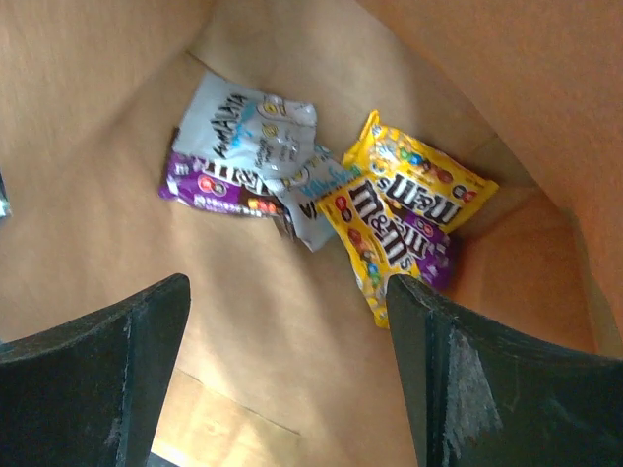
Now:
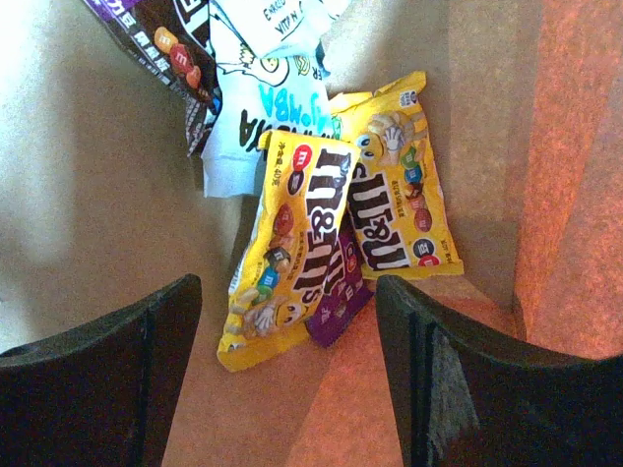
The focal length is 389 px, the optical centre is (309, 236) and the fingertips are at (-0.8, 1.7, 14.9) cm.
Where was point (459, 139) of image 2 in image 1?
[423, 120]
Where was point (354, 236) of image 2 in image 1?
[416, 214]
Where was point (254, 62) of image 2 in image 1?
[291, 182]
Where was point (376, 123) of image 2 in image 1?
[371, 153]
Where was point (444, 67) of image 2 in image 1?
[378, 99]
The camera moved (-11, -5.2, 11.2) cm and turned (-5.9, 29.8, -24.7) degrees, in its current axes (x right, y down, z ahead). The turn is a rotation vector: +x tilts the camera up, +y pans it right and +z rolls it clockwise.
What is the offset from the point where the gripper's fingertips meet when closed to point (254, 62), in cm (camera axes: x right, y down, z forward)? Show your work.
In image 1: (291, 182)
Lens distortion: small
Without the rotation = (291, 182) rotated by (5.9, -29.8, 24.7) degrees = (108, 76)
Shift in x = 108 - 254 = -146 px
Pixels from centre = 108 - 309 = -201 px
Depth = (focal length · move right - pixels from centre · move ahead) / shift = (389 · (-11) - (-201) · 11.2) / (-146) = (-4279 - (-2251.2)) / (-146) = -2027.8 / (-146) = 13.9 cm
Right of the camera = (x - centre x) · depth / focal length = (254 - 309) · 13.9 / 389 = -2.0 cm
Down from the camera = (y - centre y) · depth / focal length = (62 - 236) · 13.9 / 389 = -6.2 cm
Offset = (right, down, depth) - fingertips = (-2.0, -6.2, 13.9) - (-0.8, 1.7, 14.9) = (-1.2, -7.9, -1.0) cm
Is that point where the fingertips would close? no
